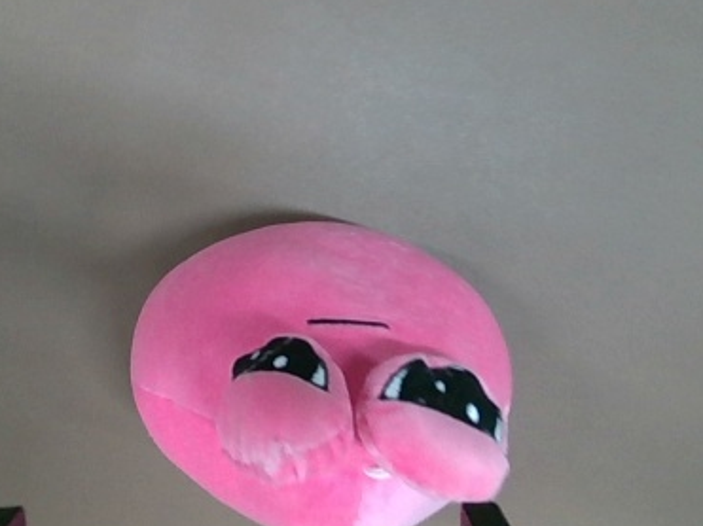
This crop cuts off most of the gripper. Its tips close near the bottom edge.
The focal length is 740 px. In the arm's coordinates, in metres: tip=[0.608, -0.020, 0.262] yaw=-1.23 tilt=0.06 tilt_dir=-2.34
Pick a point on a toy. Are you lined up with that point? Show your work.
Toy: pixel (321, 375)
Going straight down, the gripper lands at: (252, 390)
Offset right in the picture ≈ 0.023 m
Offset up in the picture ≈ 0.002 m
Picture right, in the arm's axes = (cos(yaw), sin(yaw)) = (cos(-1.23), sin(-1.23)) = (0.334, -0.942)
Picture up, in the arm's axes = (-sin(yaw), cos(yaw)) = (0.942, 0.334)
Move = offset right * picture right + offset up * picture up = 0.023 * (0.334, -0.942) + 0.002 * (0.942, 0.334) = (0.010, -0.021) m
New position = tip + move = (0.608, -0.020) + (0.010, -0.021) = (0.618, -0.041) m
Distance to move = sqrt(0.010^2 + (-0.021)^2) = 0.023 m
Lined up (within 0.02 m)? 0.023 >= 0.02, so no
